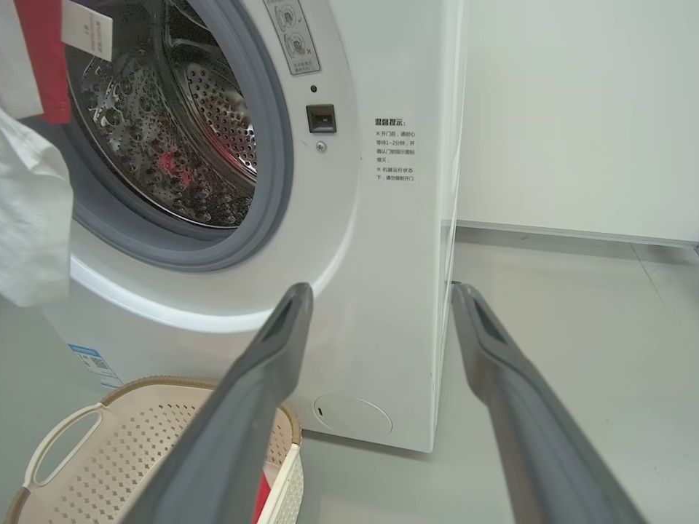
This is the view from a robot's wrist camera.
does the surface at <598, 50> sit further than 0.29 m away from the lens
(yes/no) Yes.
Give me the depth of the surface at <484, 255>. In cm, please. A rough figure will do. Roughly 85 cm.
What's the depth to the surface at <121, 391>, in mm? Maybe 449 mm.
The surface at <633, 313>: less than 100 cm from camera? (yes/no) Yes.
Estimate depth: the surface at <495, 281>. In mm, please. Its depth is about 768 mm.
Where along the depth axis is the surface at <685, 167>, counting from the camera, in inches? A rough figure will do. Looks like 25 in.
